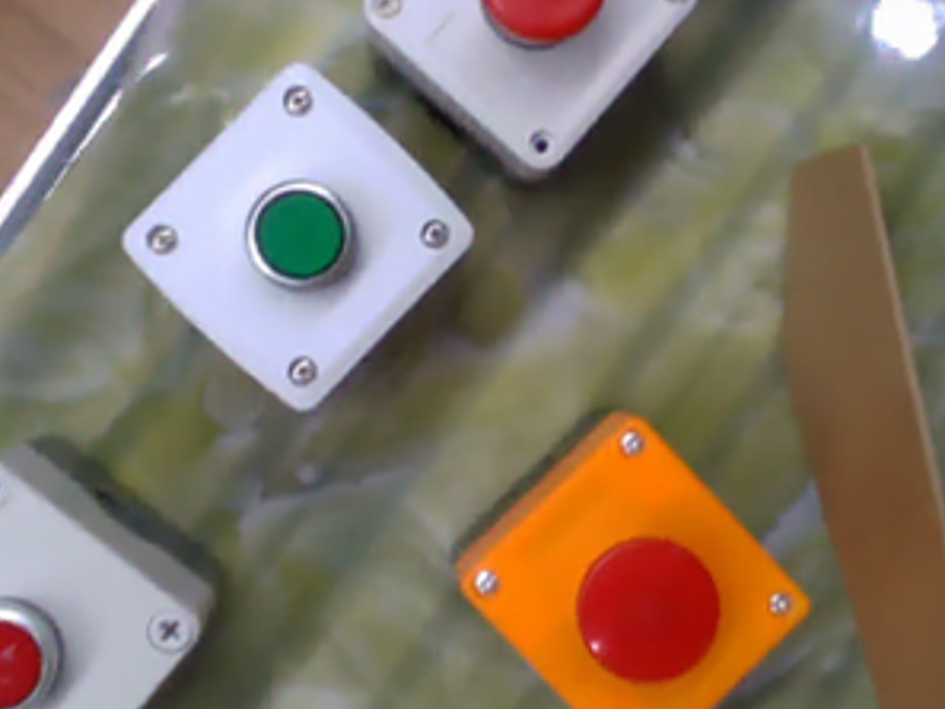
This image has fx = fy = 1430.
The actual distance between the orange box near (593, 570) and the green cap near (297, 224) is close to 5.1in.
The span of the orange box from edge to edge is 3.3in.
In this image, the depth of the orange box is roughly 16.3in.
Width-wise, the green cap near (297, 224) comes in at 1.1in.
